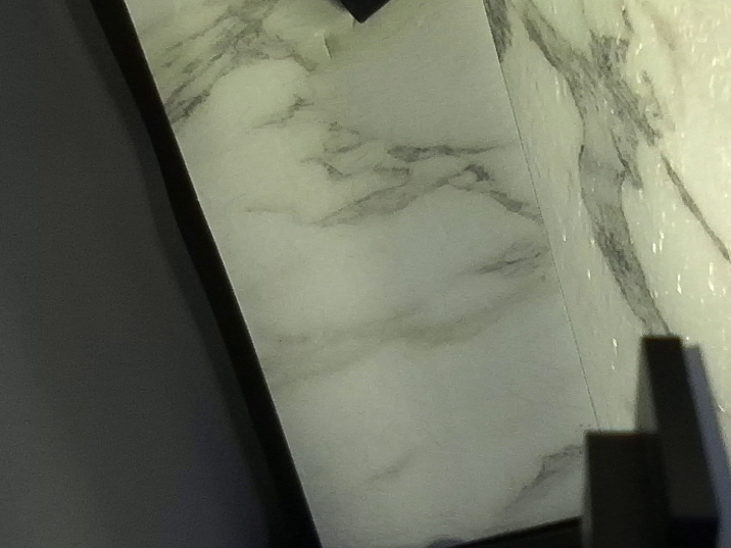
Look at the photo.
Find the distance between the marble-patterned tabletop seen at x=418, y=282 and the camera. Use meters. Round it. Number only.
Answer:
0.54
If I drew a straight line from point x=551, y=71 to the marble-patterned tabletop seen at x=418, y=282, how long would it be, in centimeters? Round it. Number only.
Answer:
12
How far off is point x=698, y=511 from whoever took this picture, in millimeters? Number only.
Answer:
107
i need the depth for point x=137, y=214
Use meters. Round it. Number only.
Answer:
0.53
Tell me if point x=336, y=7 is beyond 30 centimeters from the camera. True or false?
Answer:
True
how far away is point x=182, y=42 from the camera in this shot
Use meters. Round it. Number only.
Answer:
0.54
